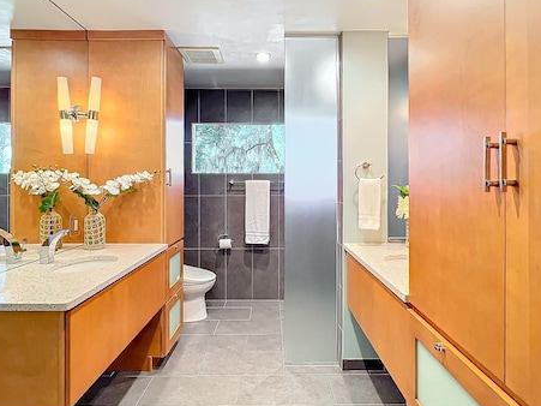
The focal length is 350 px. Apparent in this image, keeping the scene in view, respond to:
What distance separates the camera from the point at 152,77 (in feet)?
7.73

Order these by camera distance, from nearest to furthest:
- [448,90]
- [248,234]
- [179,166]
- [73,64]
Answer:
[448,90] → [73,64] → [179,166] → [248,234]

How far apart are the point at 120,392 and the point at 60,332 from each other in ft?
3.94

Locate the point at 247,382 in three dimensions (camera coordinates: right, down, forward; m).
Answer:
(-0.14, 1.14, 2.28)

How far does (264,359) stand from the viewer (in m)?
2.60

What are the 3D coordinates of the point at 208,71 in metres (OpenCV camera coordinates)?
(-0.58, -1.24, 3.22)

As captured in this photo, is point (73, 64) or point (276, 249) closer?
point (73, 64)

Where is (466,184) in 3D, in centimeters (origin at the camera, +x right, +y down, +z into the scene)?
(51, -5, 89)

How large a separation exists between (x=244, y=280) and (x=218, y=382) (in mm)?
1689

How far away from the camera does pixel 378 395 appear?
7.09 feet

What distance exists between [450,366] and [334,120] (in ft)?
6.00

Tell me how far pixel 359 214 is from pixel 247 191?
1.67m

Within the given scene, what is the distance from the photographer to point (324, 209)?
2.51 metres

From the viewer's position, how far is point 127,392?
87.3 inches

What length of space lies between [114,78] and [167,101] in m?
0.37

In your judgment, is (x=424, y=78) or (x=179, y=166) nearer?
(x=424, y=78)

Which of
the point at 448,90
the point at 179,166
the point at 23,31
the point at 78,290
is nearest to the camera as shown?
the point at 448,90

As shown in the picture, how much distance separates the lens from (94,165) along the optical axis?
2.39 metres

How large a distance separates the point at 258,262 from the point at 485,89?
3.36m

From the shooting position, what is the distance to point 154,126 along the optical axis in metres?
2.38

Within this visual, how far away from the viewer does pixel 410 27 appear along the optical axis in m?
1.19

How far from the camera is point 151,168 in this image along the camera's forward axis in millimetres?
2395

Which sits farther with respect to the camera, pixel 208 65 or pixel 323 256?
pixel 208 65
